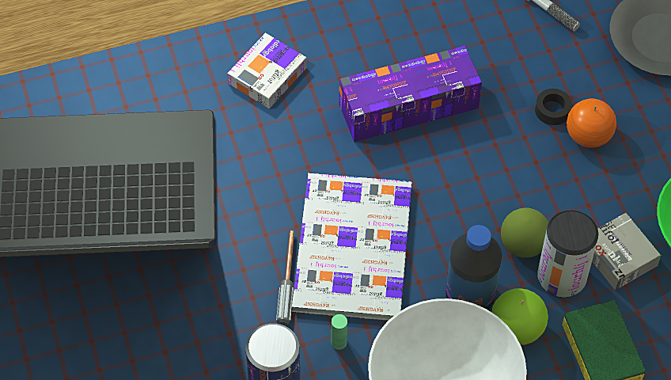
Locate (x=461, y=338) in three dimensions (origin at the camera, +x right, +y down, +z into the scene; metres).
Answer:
(0.163, 0.192, 2.198)

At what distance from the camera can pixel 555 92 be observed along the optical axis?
94.73 inches

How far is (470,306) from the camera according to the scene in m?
2.170

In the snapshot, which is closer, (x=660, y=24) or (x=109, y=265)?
(x=109, y=265)

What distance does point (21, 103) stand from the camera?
2.416m

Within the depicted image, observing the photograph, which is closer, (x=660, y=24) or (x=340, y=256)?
(x=340, y=256)

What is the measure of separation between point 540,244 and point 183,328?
0.483 metres

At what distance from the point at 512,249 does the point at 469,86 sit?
251 mm

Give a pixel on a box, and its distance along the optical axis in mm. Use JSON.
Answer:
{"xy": [623, 252], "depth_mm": 2255}

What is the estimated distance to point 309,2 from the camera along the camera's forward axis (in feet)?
8.246

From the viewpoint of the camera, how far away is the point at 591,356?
2175mm

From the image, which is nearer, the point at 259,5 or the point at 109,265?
the point at 109,265

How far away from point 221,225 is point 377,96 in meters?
0.280

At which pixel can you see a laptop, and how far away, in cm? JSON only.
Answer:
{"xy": [107, 183], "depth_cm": 233.1}

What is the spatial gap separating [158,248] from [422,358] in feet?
1.236

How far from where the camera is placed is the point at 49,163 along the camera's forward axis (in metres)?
2.349

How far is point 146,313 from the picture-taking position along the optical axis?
224.0 cm

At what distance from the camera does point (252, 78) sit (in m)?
2.407

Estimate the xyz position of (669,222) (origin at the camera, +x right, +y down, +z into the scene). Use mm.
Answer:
(451, 43, 2294)
